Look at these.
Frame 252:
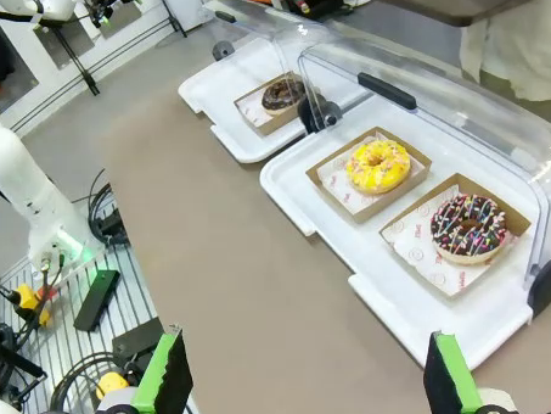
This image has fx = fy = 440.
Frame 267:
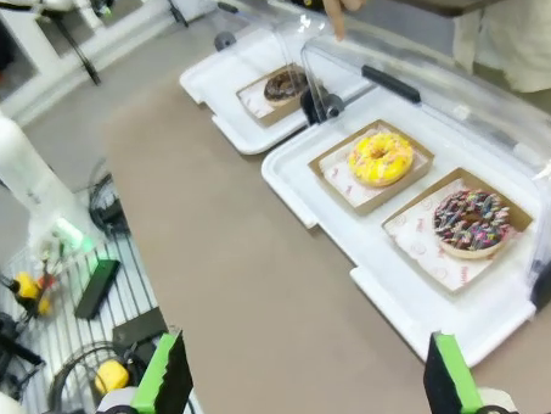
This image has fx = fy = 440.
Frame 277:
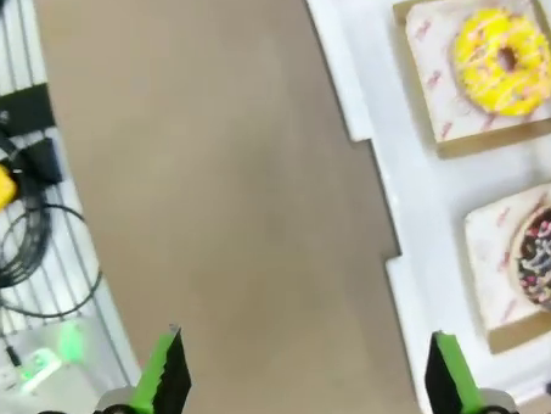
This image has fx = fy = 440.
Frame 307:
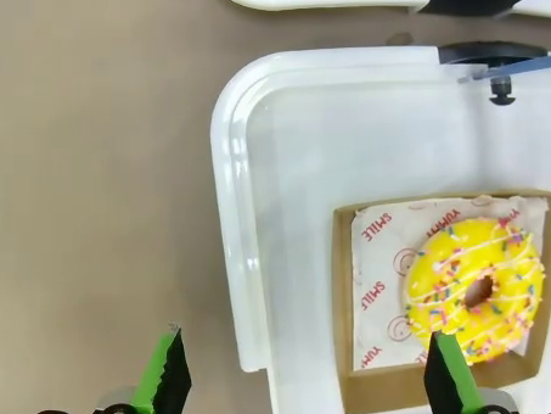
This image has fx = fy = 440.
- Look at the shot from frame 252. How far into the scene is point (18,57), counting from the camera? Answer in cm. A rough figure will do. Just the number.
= 350
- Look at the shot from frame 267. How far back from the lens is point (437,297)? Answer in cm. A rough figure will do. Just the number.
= 47
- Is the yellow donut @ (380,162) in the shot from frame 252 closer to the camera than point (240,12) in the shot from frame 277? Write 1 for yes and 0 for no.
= 0
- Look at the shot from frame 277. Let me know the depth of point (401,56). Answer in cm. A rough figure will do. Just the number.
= 34
